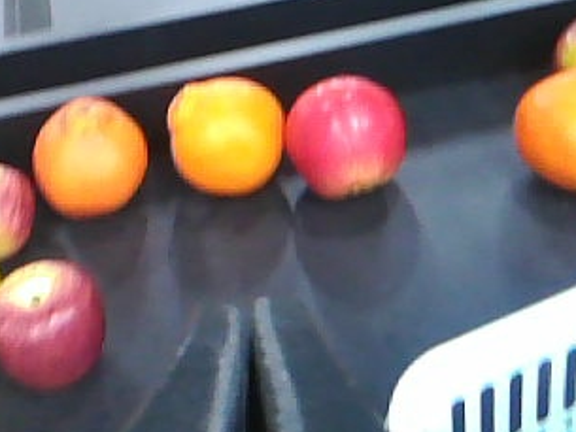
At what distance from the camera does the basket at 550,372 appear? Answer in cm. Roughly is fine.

About 49cm.

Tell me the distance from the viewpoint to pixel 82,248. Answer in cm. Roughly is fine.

I'd say 73cm.

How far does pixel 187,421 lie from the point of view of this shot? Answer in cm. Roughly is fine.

9cm, roughly.

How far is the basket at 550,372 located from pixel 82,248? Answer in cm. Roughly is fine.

39cm or so.

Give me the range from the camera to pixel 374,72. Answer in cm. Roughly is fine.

The camera is 83cm from pixel 374,72.

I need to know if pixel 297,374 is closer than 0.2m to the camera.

Yes.

